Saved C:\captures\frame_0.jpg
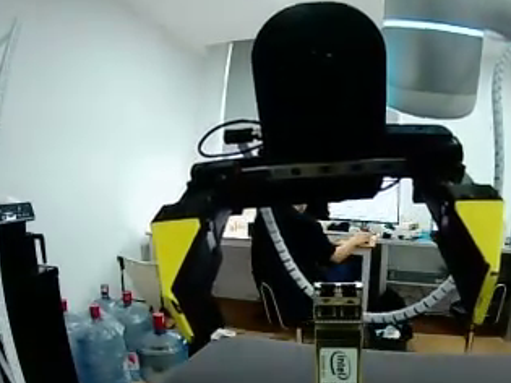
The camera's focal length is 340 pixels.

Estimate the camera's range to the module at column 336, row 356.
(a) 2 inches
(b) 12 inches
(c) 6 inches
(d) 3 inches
d
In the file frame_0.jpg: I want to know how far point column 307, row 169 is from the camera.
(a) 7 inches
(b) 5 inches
a
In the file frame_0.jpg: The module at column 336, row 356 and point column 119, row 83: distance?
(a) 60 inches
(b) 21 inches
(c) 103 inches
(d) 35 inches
c
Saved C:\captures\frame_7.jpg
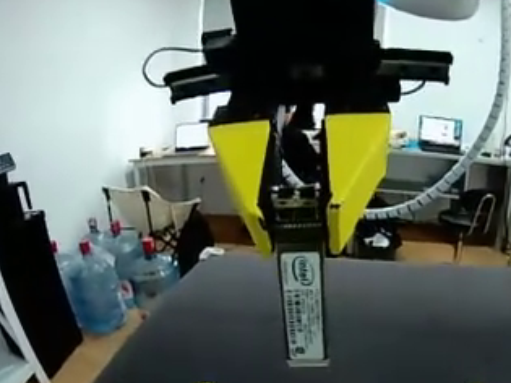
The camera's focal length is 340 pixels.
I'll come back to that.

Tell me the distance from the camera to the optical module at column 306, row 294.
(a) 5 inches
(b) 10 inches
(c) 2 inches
a
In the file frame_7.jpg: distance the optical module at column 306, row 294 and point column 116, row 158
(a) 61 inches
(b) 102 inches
b
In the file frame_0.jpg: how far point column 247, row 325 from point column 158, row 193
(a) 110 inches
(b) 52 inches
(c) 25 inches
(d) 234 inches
b
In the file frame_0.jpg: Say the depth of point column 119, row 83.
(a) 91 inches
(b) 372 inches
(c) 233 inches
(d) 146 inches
a
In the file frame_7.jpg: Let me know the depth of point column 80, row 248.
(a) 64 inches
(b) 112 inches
a
